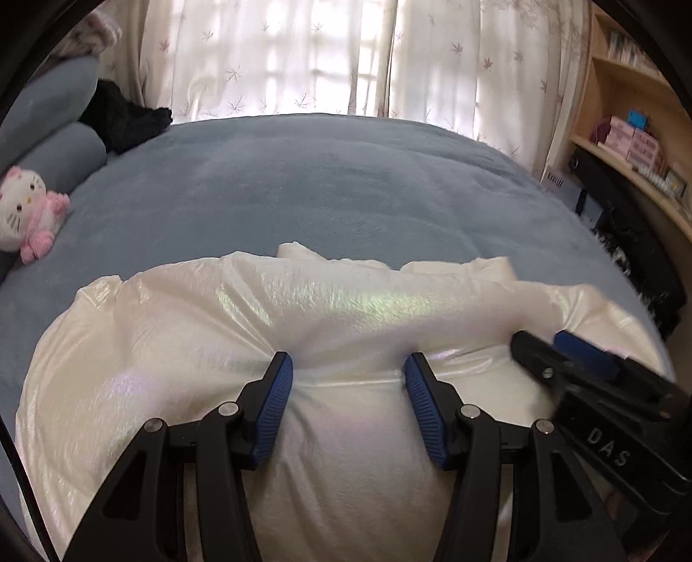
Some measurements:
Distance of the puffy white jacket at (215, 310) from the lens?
~5.3 inches
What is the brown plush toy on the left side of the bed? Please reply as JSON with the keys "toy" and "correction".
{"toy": "Hello Kitty plush", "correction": "The plush toy is white and pink, not brown."}
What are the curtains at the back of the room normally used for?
They are used to cover a window for privacy and to soften or block the light.
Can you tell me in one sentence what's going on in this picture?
Black gripper jaws with blue pads are pressed against a shiny, puffy white item on a blue-grey bed, with a plush toy, shelves and curtains around it.
